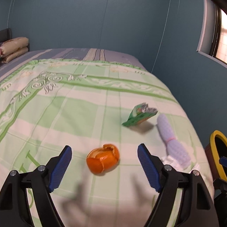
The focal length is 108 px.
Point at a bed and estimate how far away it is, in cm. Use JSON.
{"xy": [72, 104], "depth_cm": 29.9}
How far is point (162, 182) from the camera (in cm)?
5.8
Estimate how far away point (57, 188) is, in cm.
14.0
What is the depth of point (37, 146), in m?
0.192
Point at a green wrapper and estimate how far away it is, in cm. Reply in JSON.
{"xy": [139, 117], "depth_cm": 22.6}
